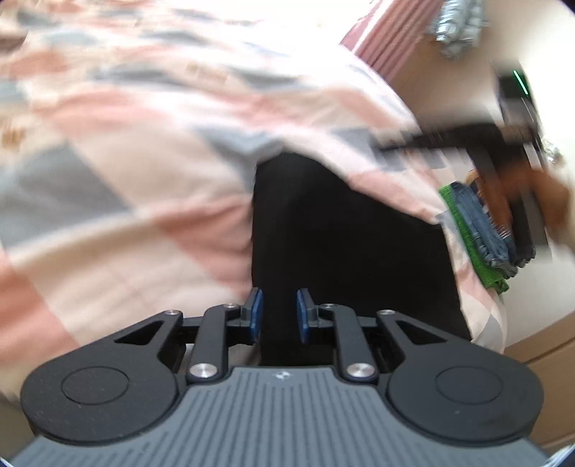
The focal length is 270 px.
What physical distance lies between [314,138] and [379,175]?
13.5 cm

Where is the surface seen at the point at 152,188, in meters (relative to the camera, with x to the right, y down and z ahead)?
(-0.126, -0.040, 0.233)

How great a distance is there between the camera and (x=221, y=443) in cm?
3.8

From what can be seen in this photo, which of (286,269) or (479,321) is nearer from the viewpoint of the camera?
(286,269)

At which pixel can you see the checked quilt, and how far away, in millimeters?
(125, 179), 223 millimeters

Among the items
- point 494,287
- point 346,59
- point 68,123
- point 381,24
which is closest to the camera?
point 68,123

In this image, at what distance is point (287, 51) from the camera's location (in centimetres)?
72.8

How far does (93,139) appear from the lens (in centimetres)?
22.4

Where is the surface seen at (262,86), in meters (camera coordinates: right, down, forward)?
(-0.042, -0.288, 0.480)

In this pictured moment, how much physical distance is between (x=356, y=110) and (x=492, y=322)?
54.9 cm

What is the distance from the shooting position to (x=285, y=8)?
188.7cm

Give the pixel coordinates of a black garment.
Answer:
(341, 234)

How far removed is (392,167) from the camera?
1.686 ft

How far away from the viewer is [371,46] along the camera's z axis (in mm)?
1560

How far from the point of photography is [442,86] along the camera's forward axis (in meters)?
1.618

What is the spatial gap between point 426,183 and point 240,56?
53.7 centimetres

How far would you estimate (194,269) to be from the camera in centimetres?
21.9

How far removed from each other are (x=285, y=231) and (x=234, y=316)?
0.453 feet

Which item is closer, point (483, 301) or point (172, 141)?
point (172, 141)
